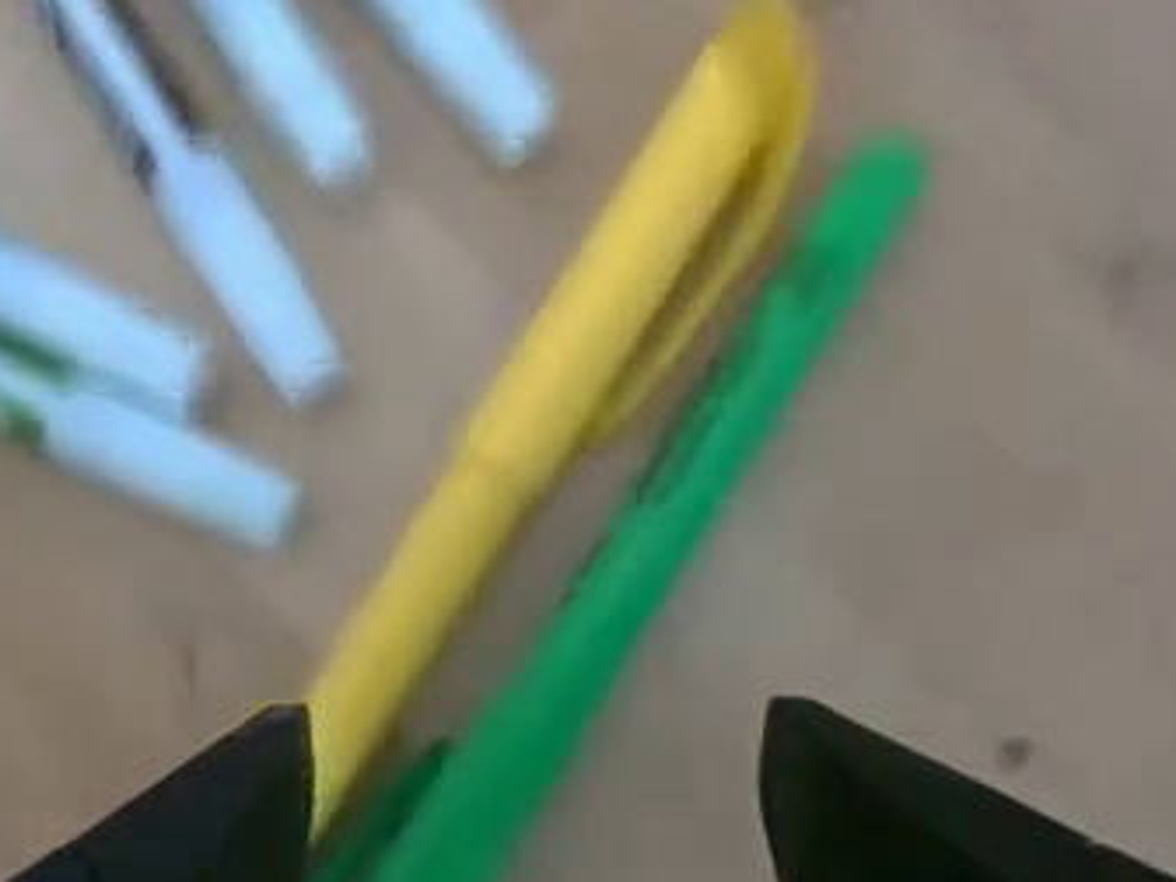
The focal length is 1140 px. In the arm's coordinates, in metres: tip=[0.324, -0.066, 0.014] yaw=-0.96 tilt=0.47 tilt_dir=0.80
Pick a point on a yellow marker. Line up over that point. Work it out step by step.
Yellow marker: pixel (572, 372)
Where the gripper would land: (532, 736)
Offset right in the picture ≈ 0.005 m
Offset up in the picture ≈ 0.040 m
Picture right, in the arm's axes = (cos(yaw), sin(yaw)) = (cos(-0.96), sin(-0.96)) = (0.574, -0.819)
Picture up, in the arm's axes = (-sin(yaw), cos(yaw)) = (0.819, 0.574)
Move = offset right * picture right + offset up * picture up = 0.005 * (0.574, -0.819) + 0.040 * (0.819, 0.574) = (0.036, 0.019) m
Goal = tip + move = (0.324, -0.066) + (0.036, 0.019) = (0.360, -0.047) m
Distance to move = sqrt(0.036^2 + 0.019^2) = 0.041 m
Lined up before the move (within 0.02 m)? 0.041 >= 0.02, so no
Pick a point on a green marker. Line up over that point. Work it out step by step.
Green marker: pixel (642, 582)
Where the gripper would land: (532, 736)
Offset right in the picture ≈ 0.011 m
Offset up in the picture ≈ 0.016 m
Picture right, in the arm's axes = (cos(yaw), sin(yaw)) = (cos(-0.96), sin(-0.96)) = (0.574, -0.819)
Picture up, in the arm's axes = (-sin(yaw), cos(yaw)) = (0.819, 0.574)
Move = offset right * picture right + offset up * picture up = 0.011 * (0.574, -0.819) + 0.016 * (0.819, 0.574) = (0.019, 0.000) m
Goal = tip + move = (0.324, -0.066) + (0.019, 0.000) = (0.343, -0.066) m
Distance to move = sqrt(0.019^2 + 0.000^2) = 0.019 m
Lined up before the move (within 0.02 m)? 0.019 < 0.02, so yes
